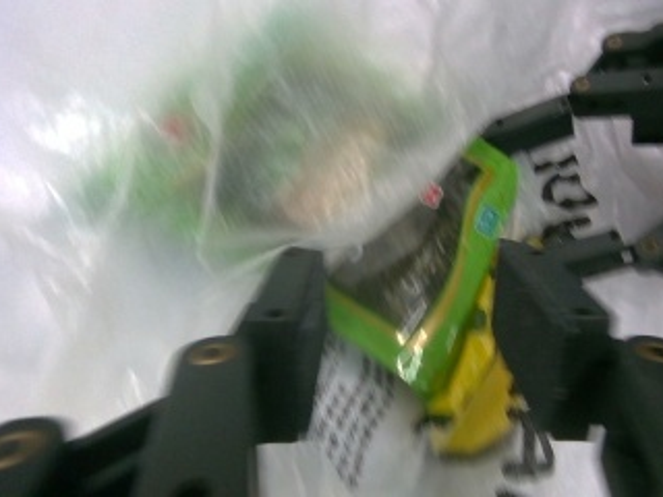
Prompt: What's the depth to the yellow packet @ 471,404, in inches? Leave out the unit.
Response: 5.9

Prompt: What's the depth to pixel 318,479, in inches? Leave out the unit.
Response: 5.7

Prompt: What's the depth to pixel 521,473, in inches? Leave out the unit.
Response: 6.3

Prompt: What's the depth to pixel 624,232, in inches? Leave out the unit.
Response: 8.6

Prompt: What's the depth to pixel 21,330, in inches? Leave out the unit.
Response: 5.6

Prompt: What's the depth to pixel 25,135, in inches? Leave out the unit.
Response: 6.5

